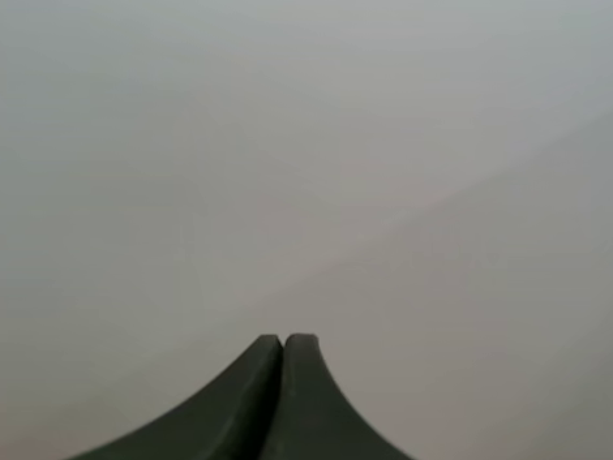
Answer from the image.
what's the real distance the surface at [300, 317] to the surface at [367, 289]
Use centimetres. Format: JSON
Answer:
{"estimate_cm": 6.1}
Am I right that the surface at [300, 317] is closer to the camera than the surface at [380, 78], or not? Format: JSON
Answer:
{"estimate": false}
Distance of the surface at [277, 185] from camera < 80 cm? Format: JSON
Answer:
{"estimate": true}
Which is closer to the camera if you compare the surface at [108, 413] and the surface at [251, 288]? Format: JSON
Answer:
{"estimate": "surface at [251, 288]"}
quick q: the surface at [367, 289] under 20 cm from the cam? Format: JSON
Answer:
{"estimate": false}
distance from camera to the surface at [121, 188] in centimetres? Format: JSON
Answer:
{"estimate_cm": 37.4}
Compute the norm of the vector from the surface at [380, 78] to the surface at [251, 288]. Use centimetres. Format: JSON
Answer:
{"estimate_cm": 19.3}
